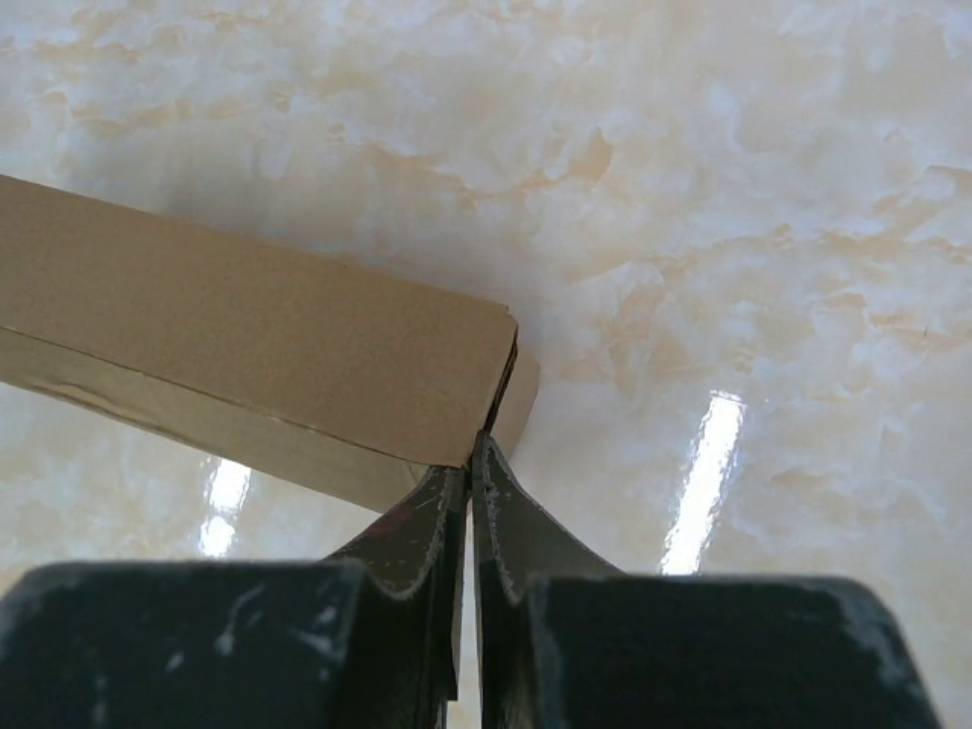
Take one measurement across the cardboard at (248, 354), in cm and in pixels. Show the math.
Real size ≈ 5.9 cm
Edges: (221, 456), (278, 248)
Apparent size = √((278 − 221)² + (456 − 248)²) = 216 px
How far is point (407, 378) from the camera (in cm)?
13.8
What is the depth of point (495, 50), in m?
0.241
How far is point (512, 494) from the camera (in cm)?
10.5
